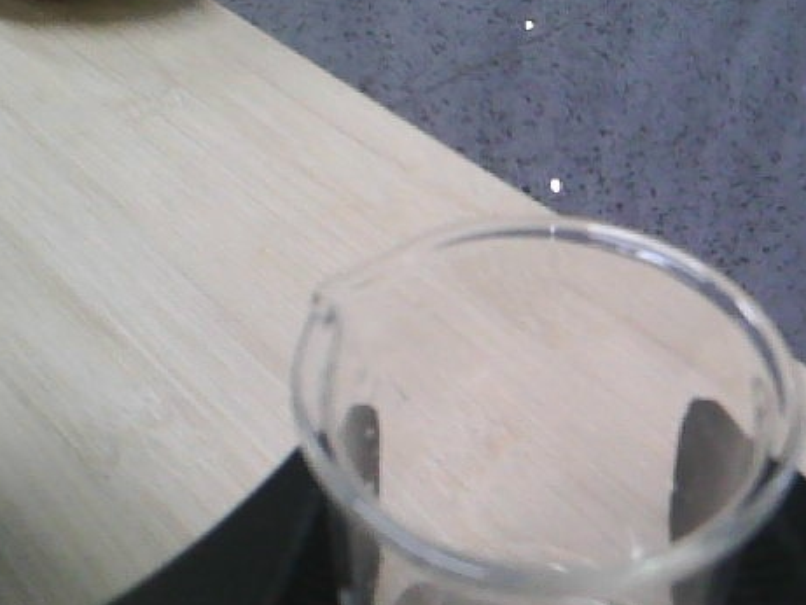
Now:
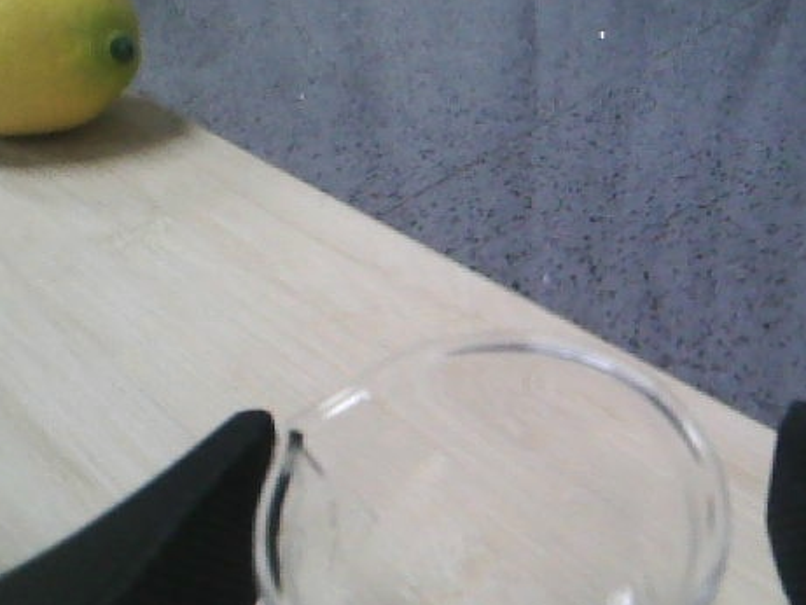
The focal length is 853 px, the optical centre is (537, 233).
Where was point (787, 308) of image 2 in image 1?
[786, 235]
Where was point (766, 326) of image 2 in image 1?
[766, 249]
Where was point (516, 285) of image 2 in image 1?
[527, 190]
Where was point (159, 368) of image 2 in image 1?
[184, 238]
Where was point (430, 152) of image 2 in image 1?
[442, 48]
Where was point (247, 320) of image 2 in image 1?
[269, 200]
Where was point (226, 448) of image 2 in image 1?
on the gripper
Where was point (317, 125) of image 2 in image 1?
[326, 7]
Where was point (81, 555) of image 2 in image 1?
on the gripper
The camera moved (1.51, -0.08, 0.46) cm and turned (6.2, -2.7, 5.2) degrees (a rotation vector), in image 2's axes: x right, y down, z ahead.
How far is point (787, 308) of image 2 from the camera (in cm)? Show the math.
Match in image 1: (786, 235)
Lens distortion: small
Corrected for the turn = (786, 235) rotated by (-6.2, 2.7, -5.2) degrees = (835, 303)
Parallax in x = 835 - 787 = 48 px
Pixels from centre = 835 - 537 = 298 px
Depth = (focal length · move right - pixels from centre · move ahead) / parallax = (853 · 1.51 - 298 · 0.46) / 48 = (1288.03 - 137.08) / 48 = 1150.95 / 48 = 24.0 cm
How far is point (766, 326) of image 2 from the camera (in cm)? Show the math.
Match in image 1: (766, 249)
Lens distortion: small
Corrected for the turn = (766, 249) rotated by (-6.2, 2.7, -5.2) degrees = (816, 319)
Parallax in x = 816 - 766 = 50 px
Pixels from centre = 816 - 537 = 279 px
Depth = (focal length · move right - pixels from centre · move ahead) / parallax = (853 · 1.51 - 279 · 0.46) / 50 = (1288.03 - 128.34) / 50 = 1159.69 / 50 = 23.2 cm
